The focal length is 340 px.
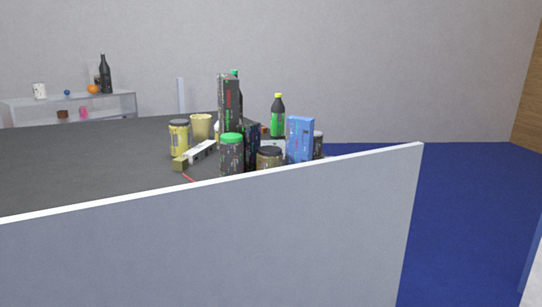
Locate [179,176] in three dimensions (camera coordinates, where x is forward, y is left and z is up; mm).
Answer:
(1119, 304, -75)

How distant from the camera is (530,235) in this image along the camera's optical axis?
2.33 m

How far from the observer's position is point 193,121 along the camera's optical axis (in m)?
1.46

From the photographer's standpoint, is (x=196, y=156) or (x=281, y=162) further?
(x=196, y=156)

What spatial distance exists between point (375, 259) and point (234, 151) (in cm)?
54.2

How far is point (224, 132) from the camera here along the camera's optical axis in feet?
3.72

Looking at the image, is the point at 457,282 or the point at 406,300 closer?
the point at 406,300

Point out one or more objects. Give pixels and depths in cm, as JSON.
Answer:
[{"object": "cup", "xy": [201, 126], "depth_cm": 146.4}, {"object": "bottle", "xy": [277, 118], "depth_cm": 152.7}, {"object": "box", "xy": [250, 144], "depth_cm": 111.9}, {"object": "jar", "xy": [269, 157], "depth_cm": 107.3}]

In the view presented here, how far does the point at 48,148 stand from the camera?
1.36m

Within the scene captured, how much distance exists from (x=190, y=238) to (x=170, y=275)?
87 mm

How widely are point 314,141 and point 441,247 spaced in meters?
1.49

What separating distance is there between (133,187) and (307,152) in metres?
0.57

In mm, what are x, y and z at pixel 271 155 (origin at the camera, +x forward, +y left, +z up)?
(1071, -1, -5)

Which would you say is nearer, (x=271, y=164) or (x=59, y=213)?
(x=59, y=213)

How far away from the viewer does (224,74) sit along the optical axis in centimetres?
123.2

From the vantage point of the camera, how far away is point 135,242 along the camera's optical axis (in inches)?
24.68

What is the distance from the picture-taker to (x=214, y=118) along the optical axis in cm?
193.1

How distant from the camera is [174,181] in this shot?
1079 mm
